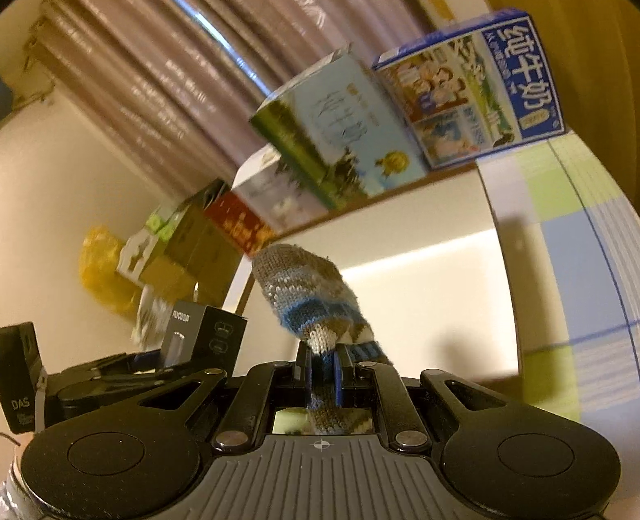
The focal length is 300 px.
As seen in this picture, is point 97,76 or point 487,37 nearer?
point 487,37

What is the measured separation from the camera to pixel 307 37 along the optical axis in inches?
39.55

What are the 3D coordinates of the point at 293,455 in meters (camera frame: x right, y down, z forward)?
(-0.005, 0.037, 0.050)

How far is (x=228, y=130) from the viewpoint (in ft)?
4.493

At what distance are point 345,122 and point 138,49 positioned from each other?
56.40 inches

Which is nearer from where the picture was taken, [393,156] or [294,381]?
[294,381]

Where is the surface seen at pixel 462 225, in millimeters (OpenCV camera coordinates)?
(183, -46, 362)

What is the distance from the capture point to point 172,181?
1.697 meters

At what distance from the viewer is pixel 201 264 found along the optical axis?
126.1 cm

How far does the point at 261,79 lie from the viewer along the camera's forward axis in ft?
3.833

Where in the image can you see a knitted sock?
(310, 297)

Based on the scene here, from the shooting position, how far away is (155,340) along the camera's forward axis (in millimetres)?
1087

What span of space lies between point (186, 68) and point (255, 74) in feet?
1.168

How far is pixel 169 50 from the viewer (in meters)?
1.066

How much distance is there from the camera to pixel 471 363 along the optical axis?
0.870 ft

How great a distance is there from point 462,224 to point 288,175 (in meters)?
0.304

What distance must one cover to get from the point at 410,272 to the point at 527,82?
361 millimetres

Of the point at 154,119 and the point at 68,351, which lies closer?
the point at 68,351
